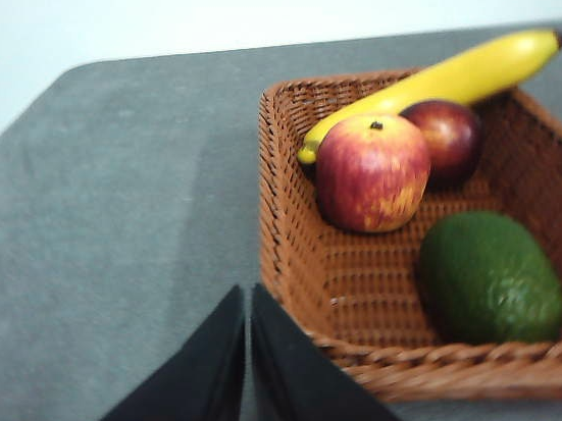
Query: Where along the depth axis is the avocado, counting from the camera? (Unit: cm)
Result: 19.8cm
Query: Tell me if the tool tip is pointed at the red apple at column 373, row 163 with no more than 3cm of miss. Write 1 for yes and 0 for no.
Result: 0
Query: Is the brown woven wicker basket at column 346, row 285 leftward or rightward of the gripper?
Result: right
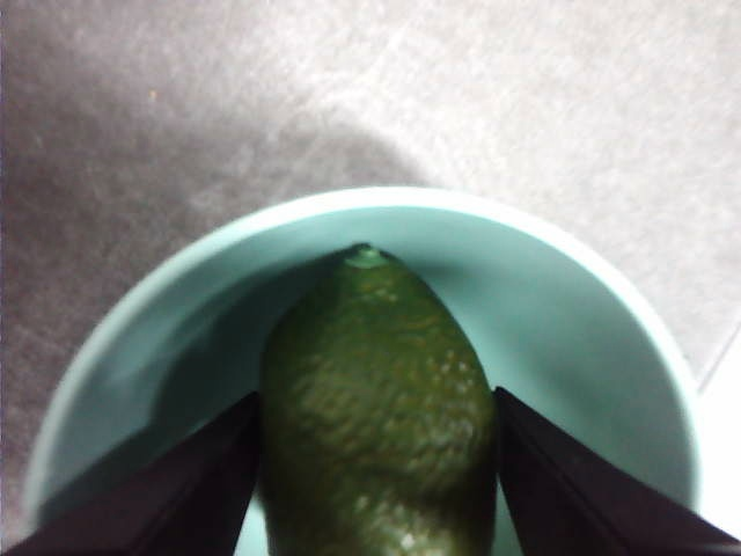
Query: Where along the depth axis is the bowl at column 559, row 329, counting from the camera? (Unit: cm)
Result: 11.8cm
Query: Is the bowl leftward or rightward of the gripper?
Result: right
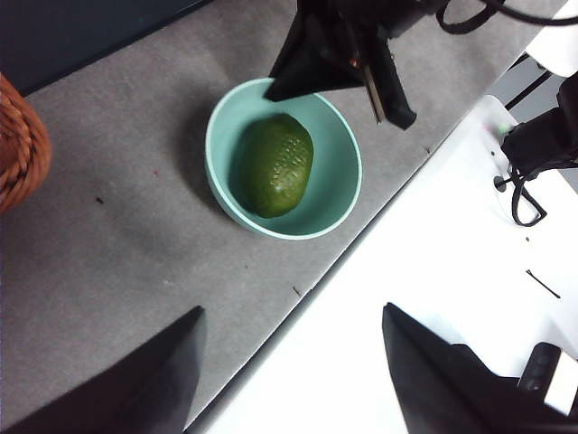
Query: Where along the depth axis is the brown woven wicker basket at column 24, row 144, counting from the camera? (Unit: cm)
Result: 21.4cm
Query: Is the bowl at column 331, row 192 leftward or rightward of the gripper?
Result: right
